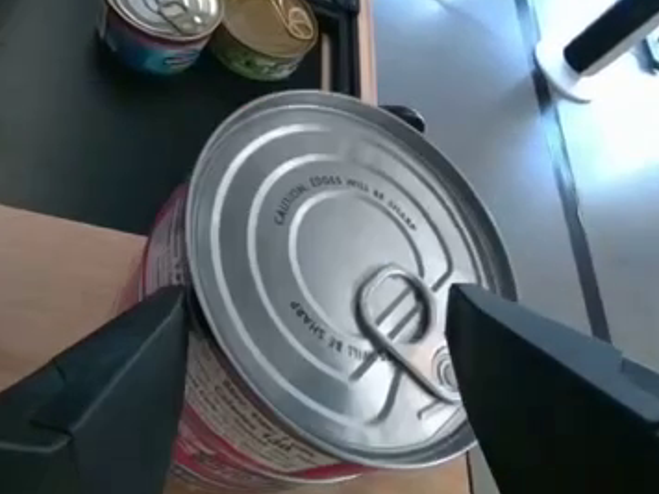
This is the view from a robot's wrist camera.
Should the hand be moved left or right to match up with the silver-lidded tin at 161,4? Left.
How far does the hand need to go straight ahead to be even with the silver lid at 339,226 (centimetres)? 2.9 centimetres.
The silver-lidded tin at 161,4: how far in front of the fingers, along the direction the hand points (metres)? 0.347 metres.
